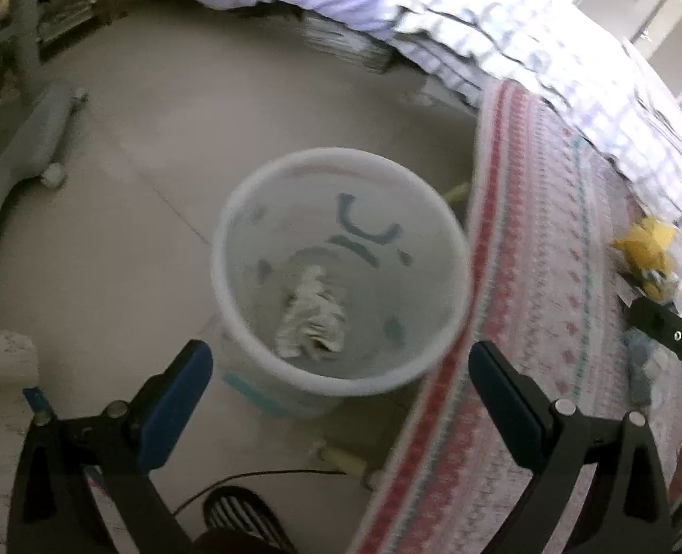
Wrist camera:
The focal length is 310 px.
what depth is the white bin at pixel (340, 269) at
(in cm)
37.0 cm.
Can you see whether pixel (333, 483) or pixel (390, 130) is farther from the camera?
Pixel (390, 130).
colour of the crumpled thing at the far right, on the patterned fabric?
mostly yellow
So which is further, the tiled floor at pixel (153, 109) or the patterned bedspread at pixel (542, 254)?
The tiled floor.
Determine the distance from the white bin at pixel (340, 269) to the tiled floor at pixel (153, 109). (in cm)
62.7 cm.
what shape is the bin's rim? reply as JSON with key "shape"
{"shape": "round"}
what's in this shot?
A wrist or gripper camera looks down between two gripper fingers at an open bin with something crumpled inside, standing on a floor next to patterned fabric.
